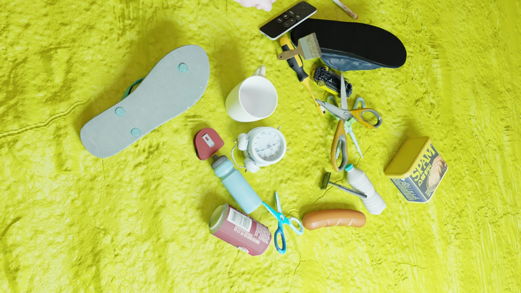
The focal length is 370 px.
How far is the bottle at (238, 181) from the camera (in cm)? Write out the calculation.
Opposite edges: (213, 155), (255, 209)
Physical size parallel to the image plane ≈ 13.2 cm
Apparent size = √((255 − 213)² + (209 − 155)²) = 68 px
Distance from the camera = focal length × physical size / apparent size = 370 × 13.2 / 68 = 71.8 cm
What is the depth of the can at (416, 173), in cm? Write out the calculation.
Opposite edges: (433, 145), (401, 192)
Physical size parallel to the image plane ≈ 14.2 cm
Apparent size = √((433 − 401)² + (192 − 145)²) = 57 px
Distance from the camera = focal length × physical size / apparent size = 370 × 14.2 / 57 = 92.2 cm
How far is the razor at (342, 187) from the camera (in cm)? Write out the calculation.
Opposite edges: (321, 186), (367, 196)
Physical size parallel to the image plane ≈ 10.5 cm
Apparent size = √((367 − 321)² + (196 − 186)²) = 47 px
Distance from the camera = focal length × physical size / apparent size = 370 × 10.5 / 47 = 82.7 cm
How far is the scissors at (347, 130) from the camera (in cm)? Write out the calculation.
Opposite edges: (333, 96), (336, 158)
Physical size parallel to the image plane ≈ 14.8 cm
Apparent size = √((336 − 333)² + (158 − 96)²) = 62 px
Distance from the camera = focal length × physical size / apparent size = 370 × 14.8 / 62 = 88.3 cm
